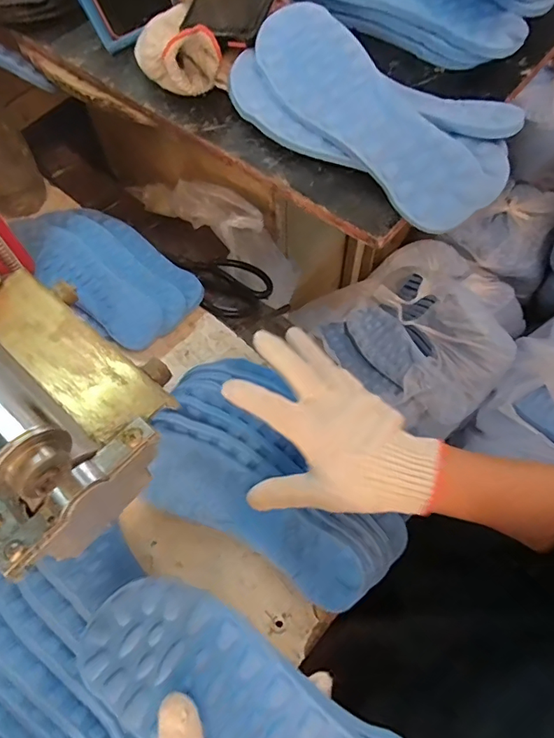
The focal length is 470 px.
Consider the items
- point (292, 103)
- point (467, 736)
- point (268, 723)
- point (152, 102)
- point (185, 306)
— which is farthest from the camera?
point (185, 306)

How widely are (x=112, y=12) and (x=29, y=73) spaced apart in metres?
0.119

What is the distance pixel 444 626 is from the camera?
1.323 feet

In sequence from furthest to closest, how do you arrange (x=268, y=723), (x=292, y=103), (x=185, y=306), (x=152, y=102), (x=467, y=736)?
1. (x=185, y=306)
2. (x=152, y=102)
3. (x=292, y=103)
4. (x=467, y=736)
5. (x=268, y=723)

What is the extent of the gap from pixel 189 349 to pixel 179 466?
0.161 m

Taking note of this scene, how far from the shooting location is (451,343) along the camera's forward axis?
30.42 inches

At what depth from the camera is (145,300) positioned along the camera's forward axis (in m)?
0.514

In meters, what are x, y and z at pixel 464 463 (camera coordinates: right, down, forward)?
(0.133, 0.067, 0.341)

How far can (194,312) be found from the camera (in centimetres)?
54.2

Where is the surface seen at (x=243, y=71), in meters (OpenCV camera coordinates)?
(-0.029, -0.258, 0.396)

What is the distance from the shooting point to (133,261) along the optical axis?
21.56 inches

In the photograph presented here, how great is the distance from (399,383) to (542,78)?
764 millimetres

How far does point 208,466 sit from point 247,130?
0.298 metres

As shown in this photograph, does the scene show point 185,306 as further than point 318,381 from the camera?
Yes

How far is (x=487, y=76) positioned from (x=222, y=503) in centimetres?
45.2

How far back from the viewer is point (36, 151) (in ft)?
2.178

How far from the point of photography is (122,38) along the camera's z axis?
0.451 meters

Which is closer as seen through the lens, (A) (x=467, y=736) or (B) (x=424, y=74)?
(A) (x=467, y=736)

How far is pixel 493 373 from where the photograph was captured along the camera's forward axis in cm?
76.4

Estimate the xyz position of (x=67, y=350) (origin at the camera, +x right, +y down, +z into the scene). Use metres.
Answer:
(-0.131, -0.012, 0.288)

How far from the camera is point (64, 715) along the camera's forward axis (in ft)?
1.110

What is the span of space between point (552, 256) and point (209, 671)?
1.068 metres

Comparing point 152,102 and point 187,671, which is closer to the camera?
point 187,671
